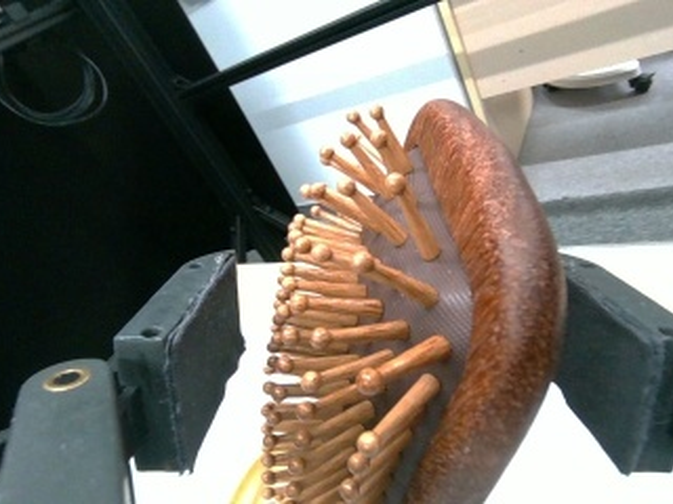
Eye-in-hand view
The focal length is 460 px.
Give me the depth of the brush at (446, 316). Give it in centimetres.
5.4 centimetres

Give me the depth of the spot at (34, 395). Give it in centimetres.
6.3 centimetres

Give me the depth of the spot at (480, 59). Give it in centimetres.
120.1 centimetres

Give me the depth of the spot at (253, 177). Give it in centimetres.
142.8 centimetres

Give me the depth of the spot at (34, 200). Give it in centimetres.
117.2 centimetres

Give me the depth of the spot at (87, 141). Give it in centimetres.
126.3 centimetres

